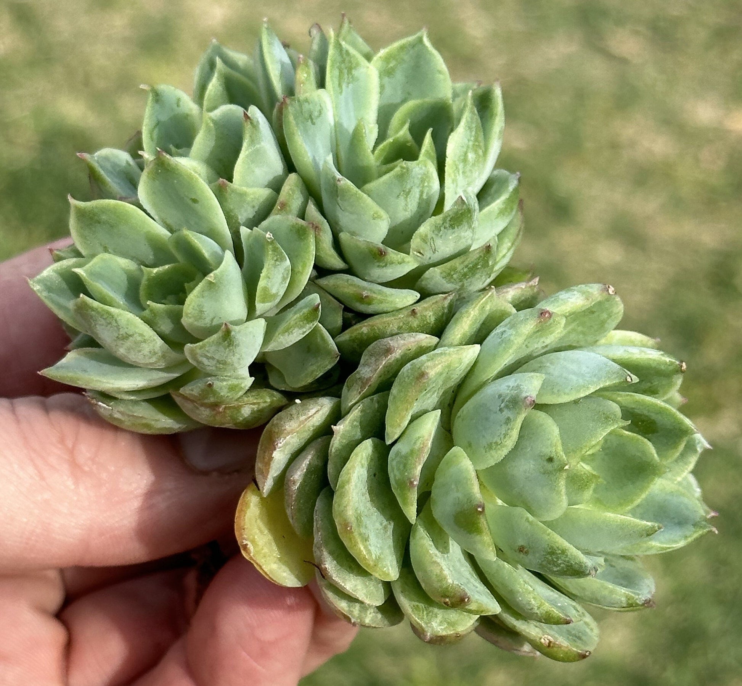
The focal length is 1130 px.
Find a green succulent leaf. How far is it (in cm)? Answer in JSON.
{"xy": [109, 372], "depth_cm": 13.5}
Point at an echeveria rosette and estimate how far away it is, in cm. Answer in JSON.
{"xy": [484, 477], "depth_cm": 13.7}
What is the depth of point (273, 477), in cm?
13.6
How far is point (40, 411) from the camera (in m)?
0.161
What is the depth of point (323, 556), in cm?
13.3
